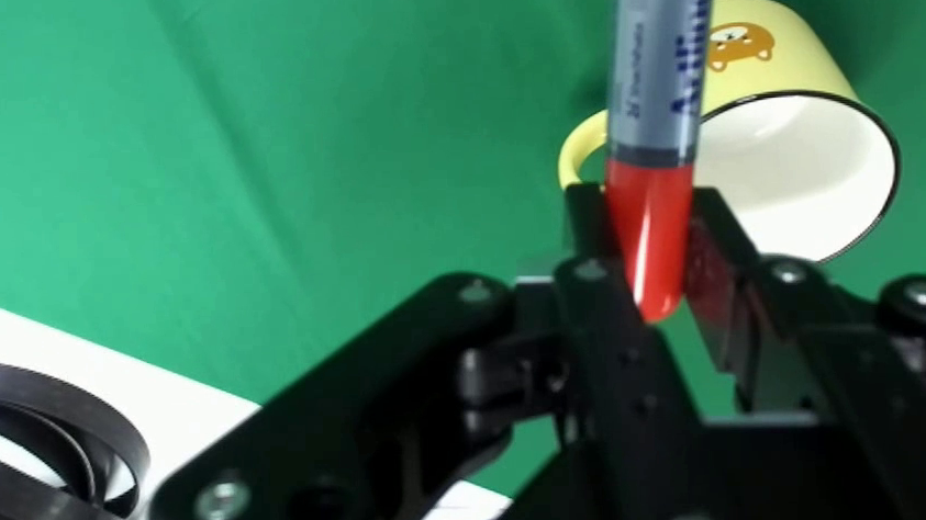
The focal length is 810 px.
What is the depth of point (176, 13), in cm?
34.8
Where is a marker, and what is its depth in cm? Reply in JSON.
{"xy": [665, 23], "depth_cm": 13.8}
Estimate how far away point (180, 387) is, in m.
0.54
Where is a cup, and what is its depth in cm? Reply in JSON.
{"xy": [785, 133], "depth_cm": 36.6}
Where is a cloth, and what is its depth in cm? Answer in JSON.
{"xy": [324, 13], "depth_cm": 34.8}
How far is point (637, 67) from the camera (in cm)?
14.3
